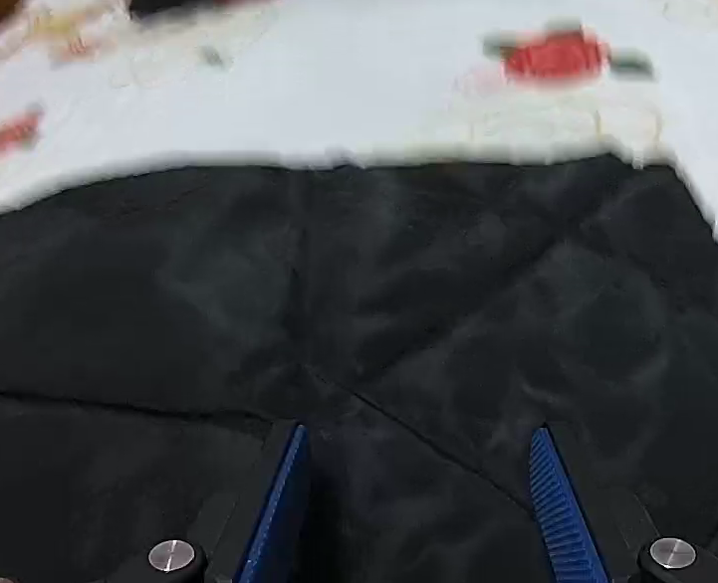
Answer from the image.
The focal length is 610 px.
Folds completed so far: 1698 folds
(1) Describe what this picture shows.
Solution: An open gripper with blue-lined fingers is held over a creased black fabric item lying on a white surface with a floral pattern.
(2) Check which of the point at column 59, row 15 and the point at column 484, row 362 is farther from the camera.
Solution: The point at column 59, row 15
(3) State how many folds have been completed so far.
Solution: 1698 folds
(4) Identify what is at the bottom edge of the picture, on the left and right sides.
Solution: They are the two black gripper fingers with ridged blue pads.
